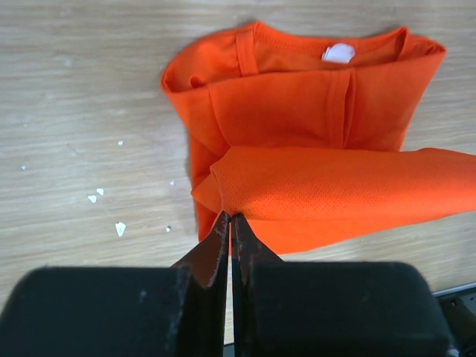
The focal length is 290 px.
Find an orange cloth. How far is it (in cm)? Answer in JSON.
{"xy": [296, 133], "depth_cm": 28.0}
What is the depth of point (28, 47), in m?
0.21
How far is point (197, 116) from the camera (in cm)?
24.6
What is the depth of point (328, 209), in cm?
15.8
